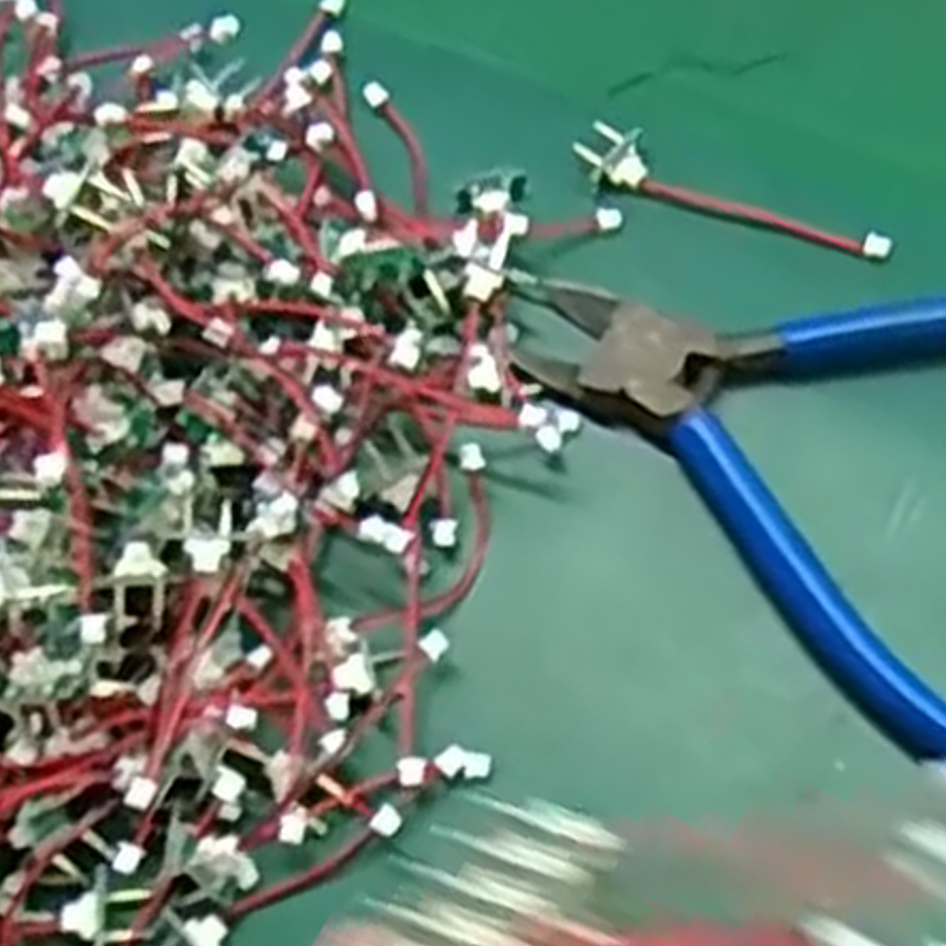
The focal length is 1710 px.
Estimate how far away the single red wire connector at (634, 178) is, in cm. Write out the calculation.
Endpoints: (572, 149), (888, 236)
True span ≈ 6.8 cm
Span in the image = √((888 - 572)² + (236 - 149)²) = 328 px
Depth = focal length × true span / span in the image = 1710 × 6.8 / 328 = 35.5 cm
